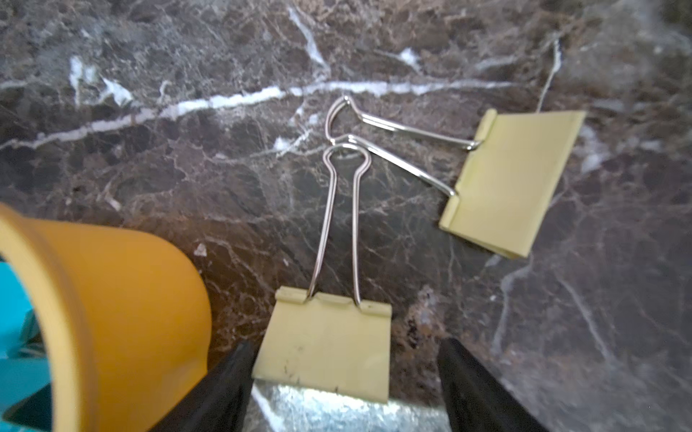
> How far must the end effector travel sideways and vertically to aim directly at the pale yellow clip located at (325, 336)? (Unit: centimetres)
left: 0.8 centimetres, then up: 0.4 centimetres
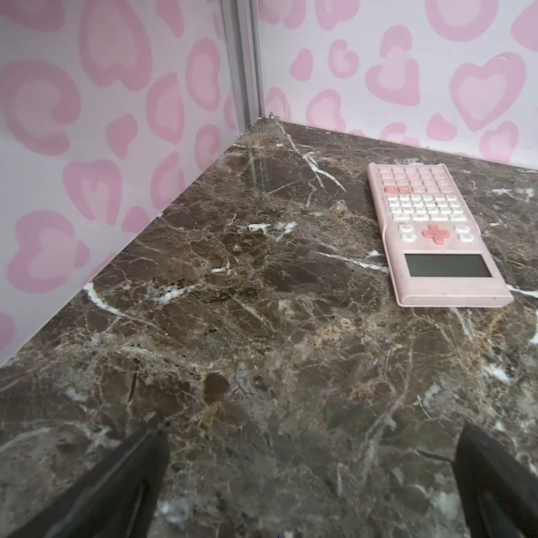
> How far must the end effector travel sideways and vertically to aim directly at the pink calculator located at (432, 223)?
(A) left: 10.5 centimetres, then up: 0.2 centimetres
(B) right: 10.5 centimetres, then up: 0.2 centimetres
(B) right: 10.5 centimetres, then up: 0.2 centimetres
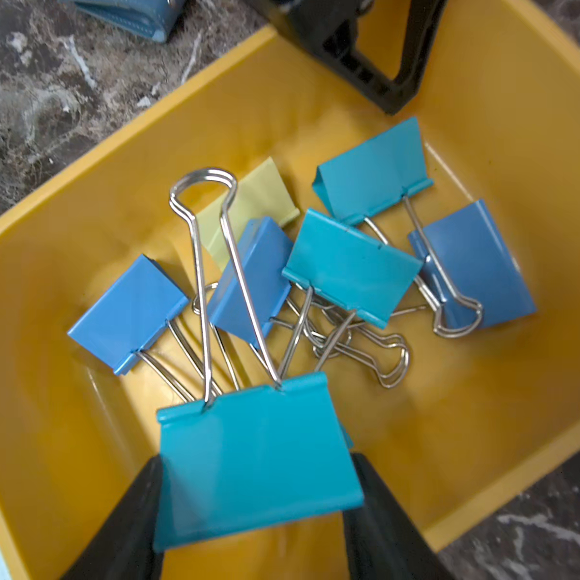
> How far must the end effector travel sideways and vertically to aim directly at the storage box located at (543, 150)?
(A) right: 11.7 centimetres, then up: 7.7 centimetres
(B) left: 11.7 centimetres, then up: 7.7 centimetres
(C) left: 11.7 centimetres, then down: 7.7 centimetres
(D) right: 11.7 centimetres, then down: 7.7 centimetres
(A) right: 11.7 centimetres, then up: 7.7 centimetres
